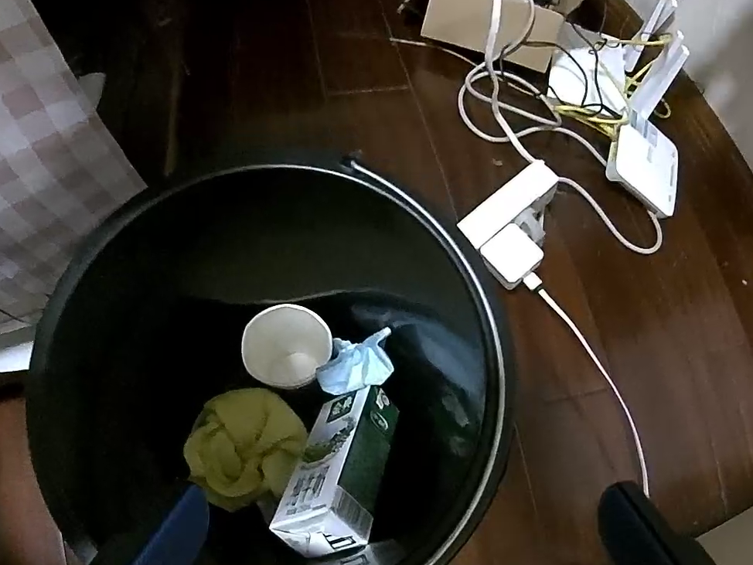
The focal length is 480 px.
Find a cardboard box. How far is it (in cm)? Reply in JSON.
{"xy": [325, 515], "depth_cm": 26.6}
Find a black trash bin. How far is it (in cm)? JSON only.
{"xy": [148, 312], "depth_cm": 27.3}
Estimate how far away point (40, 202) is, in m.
0.170
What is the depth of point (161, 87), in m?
0.433
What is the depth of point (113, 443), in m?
0.246
